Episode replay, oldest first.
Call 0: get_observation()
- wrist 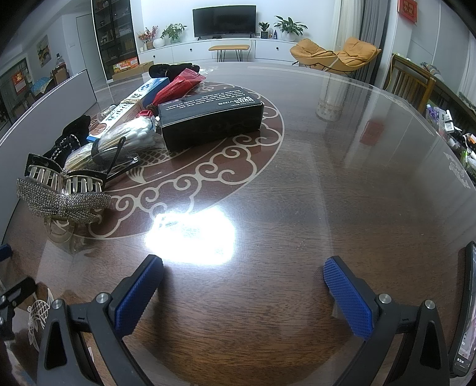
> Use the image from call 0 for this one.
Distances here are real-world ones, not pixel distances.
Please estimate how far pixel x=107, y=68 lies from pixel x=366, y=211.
4009 mm
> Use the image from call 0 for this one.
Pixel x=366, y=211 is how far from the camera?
146 mm
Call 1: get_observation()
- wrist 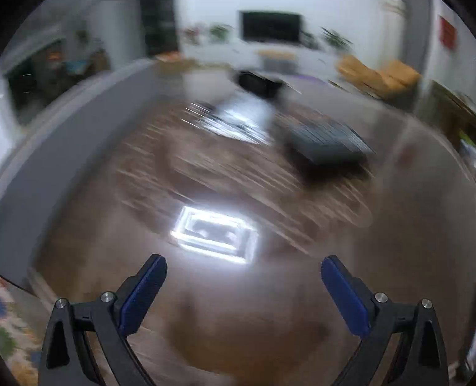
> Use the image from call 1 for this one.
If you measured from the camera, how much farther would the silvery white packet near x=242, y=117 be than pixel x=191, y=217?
74 mm
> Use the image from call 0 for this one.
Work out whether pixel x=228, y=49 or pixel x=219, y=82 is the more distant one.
pixel x=228, y=49
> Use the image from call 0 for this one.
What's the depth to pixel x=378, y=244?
125 mm
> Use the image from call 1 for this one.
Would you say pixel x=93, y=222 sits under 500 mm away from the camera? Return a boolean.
true
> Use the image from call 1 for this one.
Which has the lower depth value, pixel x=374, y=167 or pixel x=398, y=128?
pixel x=374, y=167
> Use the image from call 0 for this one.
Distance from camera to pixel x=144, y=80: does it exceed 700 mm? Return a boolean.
false
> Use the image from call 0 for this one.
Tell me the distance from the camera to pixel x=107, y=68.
2291 mm
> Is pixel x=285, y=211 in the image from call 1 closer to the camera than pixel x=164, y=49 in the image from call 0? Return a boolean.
true
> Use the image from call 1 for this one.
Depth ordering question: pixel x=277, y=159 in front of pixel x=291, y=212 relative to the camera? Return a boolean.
false
